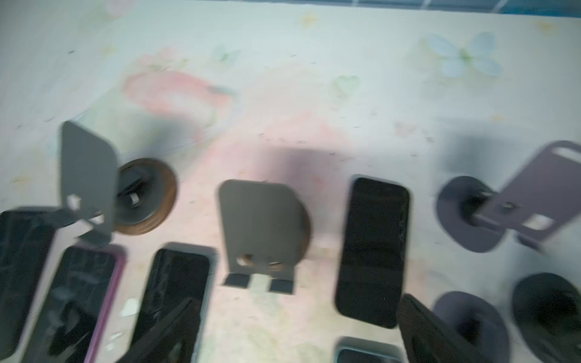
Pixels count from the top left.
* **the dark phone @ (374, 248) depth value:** 234 millimetres
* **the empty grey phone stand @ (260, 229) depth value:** 169 millimetres
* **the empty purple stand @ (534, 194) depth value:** 176 millimetres
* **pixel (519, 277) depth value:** 230 millimetres
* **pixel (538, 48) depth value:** 322 millimetres
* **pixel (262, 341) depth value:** 217 millimetres
